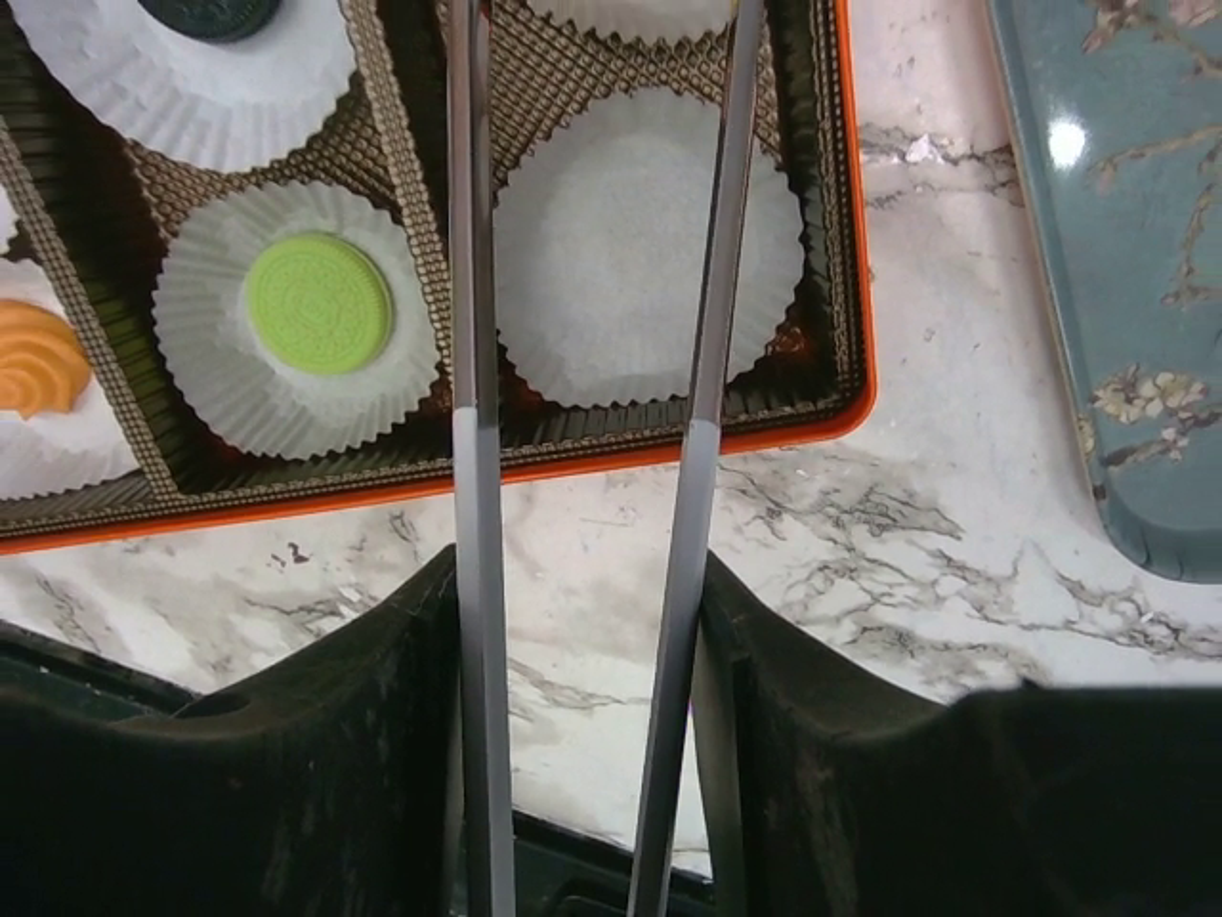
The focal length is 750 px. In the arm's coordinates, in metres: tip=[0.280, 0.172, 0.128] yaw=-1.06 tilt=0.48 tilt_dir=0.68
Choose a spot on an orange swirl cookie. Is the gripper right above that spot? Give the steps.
Orange swirl cookie: pixel (44, 367)
Where the gripper would land: (614, 454)
Offset right in the picture ~ -0.200 m
Offset up in the picture ~ 0.012 m
Picture right, in the arm's axes = (cos(yaw), sin(yaw)) = (cos(-1.06), sin(-1.06)) = (0.489, -0.872)
Picture up, in the arm's axes = (-sin(yaw), cos(yaw)) = (0.872, 0.489)
Move = offset right * picture right + offset up * picture up = -0.200 * (0.489, -0.872) + 0.012 * (0.872, 0.489) = (-0.087, 0.180) m
Target = tip + move = (0.280, 0.172) + (-0.087, 0.180) = (0.193, 0.352) m
Distance to move = sqrt((-0.087)**2 + 0.180**2) = 0.200 m
Lined up (within 0.02 m)? 0.200 >= 0.02, so no
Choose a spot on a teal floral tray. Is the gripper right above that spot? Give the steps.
Teal floral tray: pixel (1114, 81)
Where the gripper would land: (614, 454)
Offset right in the picture ~ 0.131 m
Offset up in the picture ~ 0.091 m
Picture right, in the arm's axes = (cos(yaw), sin(yaw)) = (cos(-1.06), sin(-1.06)) = (0.489, -0.872)
Picture up, in the arm's axes = (-sin(yaw), cos(yaw)) = (0.872, 0.489)
Move = offset right * picture right + offset up * picture up = 0.131 * (0.489, -0.872) + 0.091 * (0.872, 0.489) = (0.143, -0.070) m
Target = tip + move = (0.280, 0.172) + (0.143, -0.070) = (0.423, 0.102) m
Distance to move = sqrt(0.143**2 + (-0.070)**2) = 0.159 m
Lined up (within 0.02 m)? 0.159 >= 0.02, so no
